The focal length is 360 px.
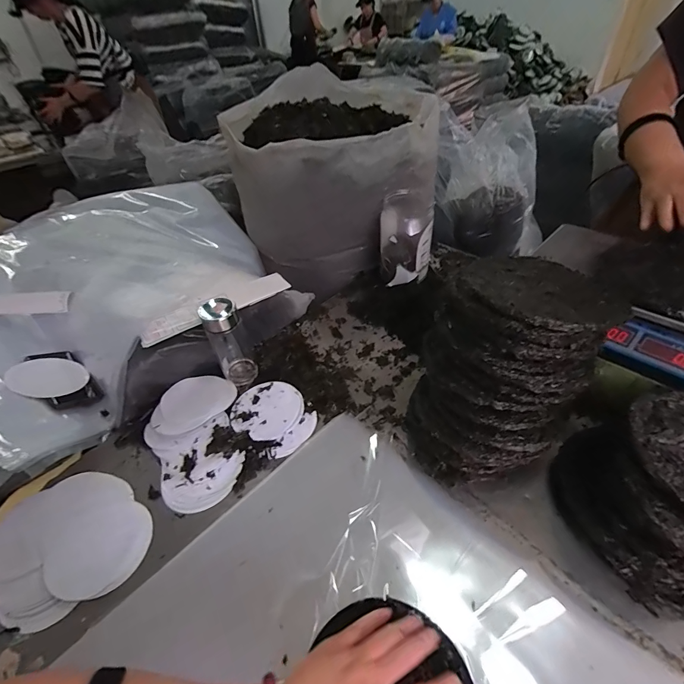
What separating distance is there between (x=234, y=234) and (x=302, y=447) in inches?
29.76

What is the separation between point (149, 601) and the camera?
0.458 meters

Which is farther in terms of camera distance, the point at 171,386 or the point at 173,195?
the point at 173,195

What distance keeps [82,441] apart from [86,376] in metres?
0.165

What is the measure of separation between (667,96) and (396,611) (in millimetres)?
981

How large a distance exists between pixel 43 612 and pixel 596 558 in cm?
71.4

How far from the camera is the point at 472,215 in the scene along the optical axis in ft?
3.446

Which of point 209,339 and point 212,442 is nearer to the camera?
point 212,442

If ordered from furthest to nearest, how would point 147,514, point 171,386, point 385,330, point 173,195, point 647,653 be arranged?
1. point 173,195
2. point 385,330
3. point 171,386
4. point 147,514
5. point 647,653

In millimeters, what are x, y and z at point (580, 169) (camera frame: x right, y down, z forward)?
(1200, -868, 1818)

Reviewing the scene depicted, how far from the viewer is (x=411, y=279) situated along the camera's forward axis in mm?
898

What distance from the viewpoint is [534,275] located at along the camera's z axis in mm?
521

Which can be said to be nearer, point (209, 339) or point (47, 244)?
point (209, 339)

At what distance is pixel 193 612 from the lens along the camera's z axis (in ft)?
1.486

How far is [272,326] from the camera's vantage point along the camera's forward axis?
82.5cm

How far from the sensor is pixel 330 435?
0.610 meters

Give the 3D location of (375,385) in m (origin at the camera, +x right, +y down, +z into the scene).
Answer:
(0.064, 0.085, 0.702)

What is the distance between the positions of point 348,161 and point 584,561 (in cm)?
82.1

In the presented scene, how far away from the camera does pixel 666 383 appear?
557 millimetres

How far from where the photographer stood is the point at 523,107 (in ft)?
5.074

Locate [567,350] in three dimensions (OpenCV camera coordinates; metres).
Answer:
(0.271, 0.010, 0.434)

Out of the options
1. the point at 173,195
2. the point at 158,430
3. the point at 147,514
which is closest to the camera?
the point at 147,514

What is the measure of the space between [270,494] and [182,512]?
133mm
